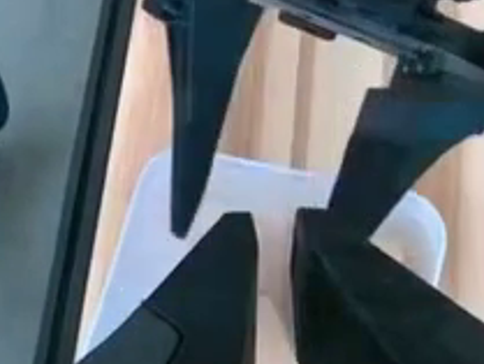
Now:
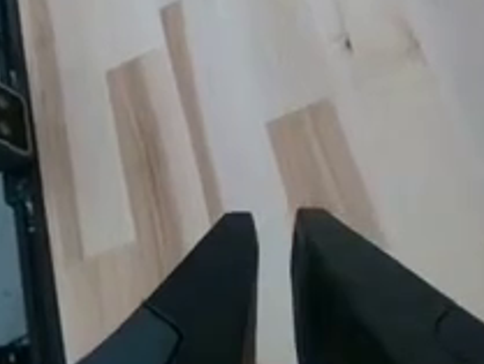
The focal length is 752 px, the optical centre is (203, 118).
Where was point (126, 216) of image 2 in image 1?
hidden
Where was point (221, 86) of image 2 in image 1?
out of view
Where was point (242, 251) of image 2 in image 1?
on the gripper
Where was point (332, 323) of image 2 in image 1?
on the gripper
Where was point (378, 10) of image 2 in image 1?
out of view
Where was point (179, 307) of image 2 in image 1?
on the gripper
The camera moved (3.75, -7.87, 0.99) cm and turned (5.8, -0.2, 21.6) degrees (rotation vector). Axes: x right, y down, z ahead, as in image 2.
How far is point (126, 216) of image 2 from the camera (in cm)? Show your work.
Same point in image 1: hidden, so can't triangulate
Depth ≈ 42.3 cm
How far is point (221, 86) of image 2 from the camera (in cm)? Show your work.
Same point in image 1: out of view, so can't triangulate
Depth ≈ 43.0 cm
